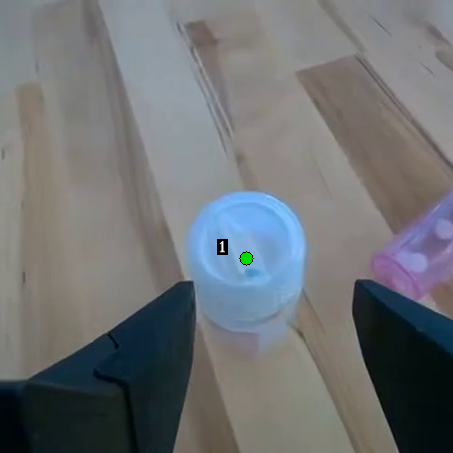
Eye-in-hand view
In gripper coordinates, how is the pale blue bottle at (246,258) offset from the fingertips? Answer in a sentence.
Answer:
Reaching the pale blue bottle at (246,258) means the fingers travel 0.4 inches left, 0.5 inches up and 0.0 inches back.
